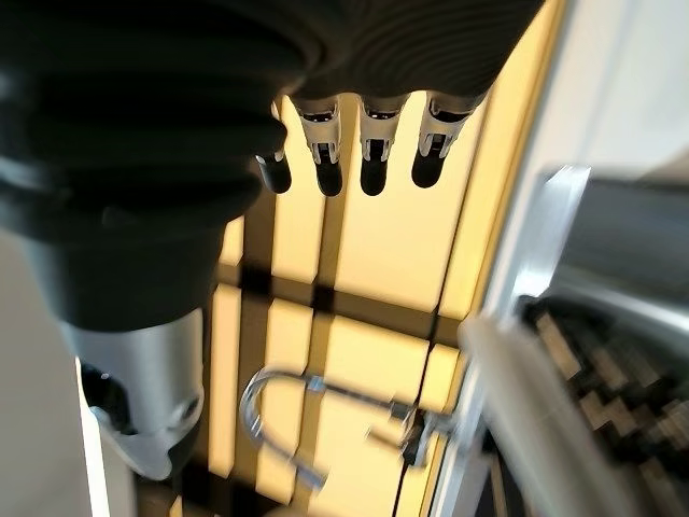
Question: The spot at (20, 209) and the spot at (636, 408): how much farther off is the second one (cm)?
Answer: 14.7 centimeters

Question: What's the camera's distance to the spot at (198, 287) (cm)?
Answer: 6.6 centimeters

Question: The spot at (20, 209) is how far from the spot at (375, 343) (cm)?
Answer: 74.0 centimeters

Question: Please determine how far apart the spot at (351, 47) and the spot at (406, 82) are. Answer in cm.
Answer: 1.9 centimeters

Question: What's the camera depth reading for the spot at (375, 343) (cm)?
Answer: 75.5 centimeters

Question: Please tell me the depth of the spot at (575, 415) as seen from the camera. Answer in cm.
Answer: 20.0 centimeters

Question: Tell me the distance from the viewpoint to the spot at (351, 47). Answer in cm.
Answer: 6.7 centimeters

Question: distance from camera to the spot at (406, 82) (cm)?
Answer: 8.1 centimeters

